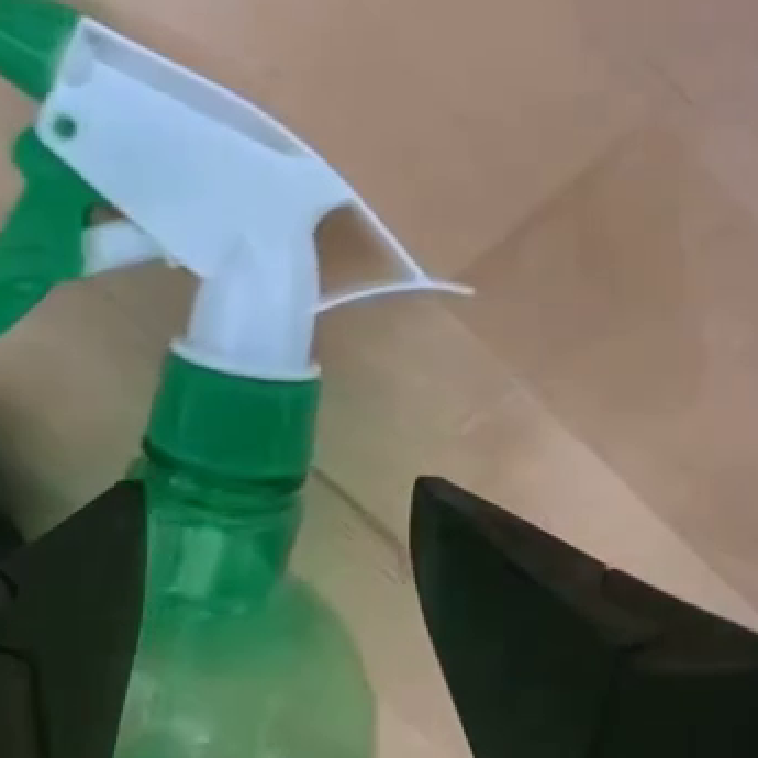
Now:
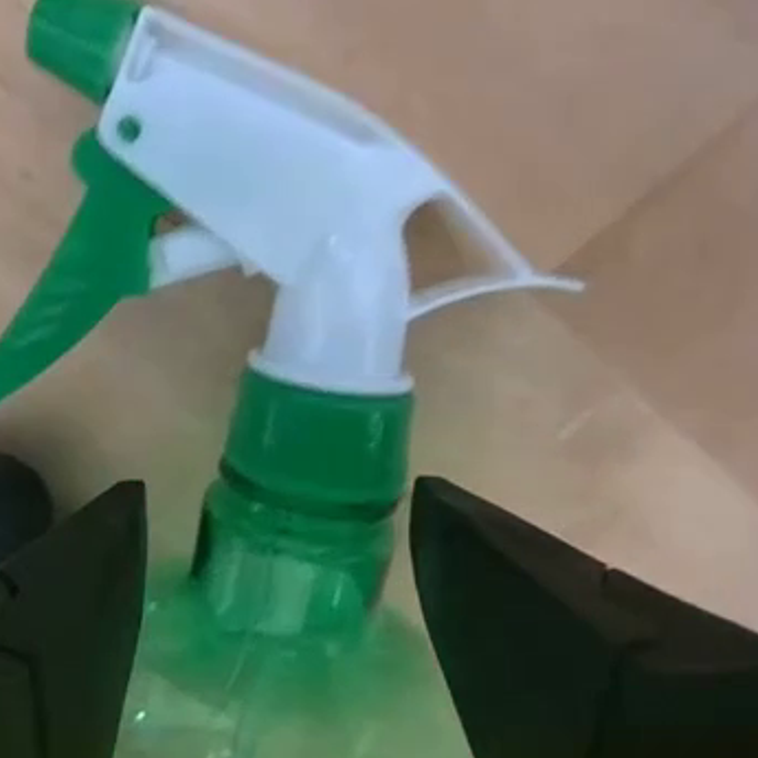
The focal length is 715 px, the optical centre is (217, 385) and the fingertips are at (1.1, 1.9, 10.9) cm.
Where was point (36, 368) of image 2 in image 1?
out of view
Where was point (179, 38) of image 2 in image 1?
[116, 47]
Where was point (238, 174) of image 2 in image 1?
[164, 174]
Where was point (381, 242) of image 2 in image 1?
[294, 243]
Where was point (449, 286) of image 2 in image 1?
[354, 286]
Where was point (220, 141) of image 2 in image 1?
[149, 143]
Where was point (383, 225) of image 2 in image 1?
[296, 227]
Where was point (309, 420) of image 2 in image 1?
[224, 402]
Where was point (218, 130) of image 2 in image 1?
[148, 133]
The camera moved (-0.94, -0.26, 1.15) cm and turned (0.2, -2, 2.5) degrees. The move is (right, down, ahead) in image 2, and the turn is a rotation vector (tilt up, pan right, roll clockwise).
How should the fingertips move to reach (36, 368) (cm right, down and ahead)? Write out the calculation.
In image 1: out of view, so can't triangulate
Depth by eye ≈ 12.2 cm
Right of the camera = (x − centre x) × depth / focal length = (36 − 217) × 12.2 / 715 = -3.1 cm
Down from the camera = (y − centre y) × depth / focal length = (368 − 385) × 12.2 / 715 = -0.3 cm
From the fingertips = (right, down, depth) − fingertips = (-3.1, -0.3, 12.2) − (1.1, 1.9, 10.9) = (-4.2, -2.2, 1.3) cm
Between the fingers? no
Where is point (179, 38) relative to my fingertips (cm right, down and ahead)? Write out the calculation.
In image 1: (116, 47)
Lens distortion: small
With the camera's turn undone = (116, 47) rotated by (-0.2, 2, -2.5) degrees = (127, 56)
Disparity in x = 127 − 179 = -52 px
Pixels from centre = 127 − 217 = -90 px
Depth = (focal length × move right − pixels from centre × move ahead) / disparity = (715 × (-0.94) − (-90) × 1.15) / (-52) = (-672.1 − (-103.5)) / (-52) = -568.6 / (-52) = 10.9 cm
Right of the camera = (x − centre x) × depth / focal length = (179 − 217) × 10.9 / 715 = -0.6 cm
Down from the camera = (y − centre y) × depth / focal length = (38 − 385) × 10.9 / 715 = -5.3 cm
From the fingertips = (right, down, depth) − fingertips = (-0.6, -5.3, 10.9) − (1.1, 1.9, 10.9) = (-1.7, -7.2, 0.0) cm
Between the fingers? no
